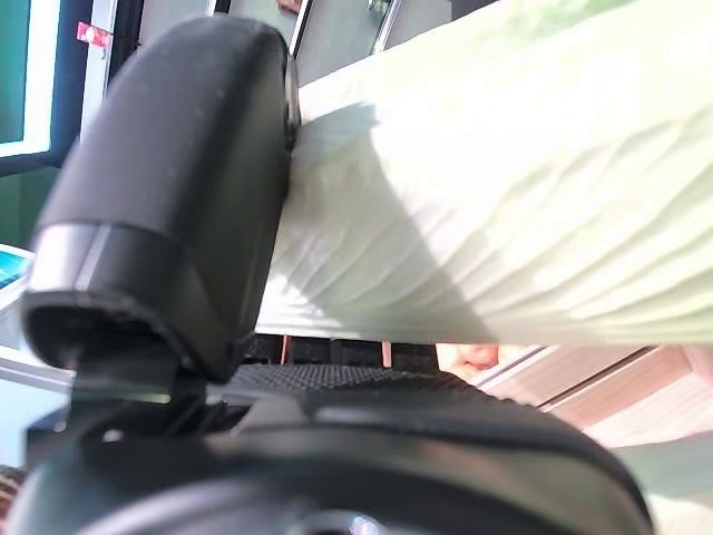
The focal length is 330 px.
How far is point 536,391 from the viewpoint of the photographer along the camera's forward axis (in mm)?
373

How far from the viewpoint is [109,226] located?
0.048 metres

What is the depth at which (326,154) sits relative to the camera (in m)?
0.086

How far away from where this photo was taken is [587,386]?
36.9 cm

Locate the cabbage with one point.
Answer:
(479, 224)

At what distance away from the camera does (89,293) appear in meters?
0.045

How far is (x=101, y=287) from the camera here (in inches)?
1.77

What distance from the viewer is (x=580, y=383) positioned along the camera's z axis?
0.368 meters

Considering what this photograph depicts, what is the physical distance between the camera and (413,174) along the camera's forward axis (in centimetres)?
8.2
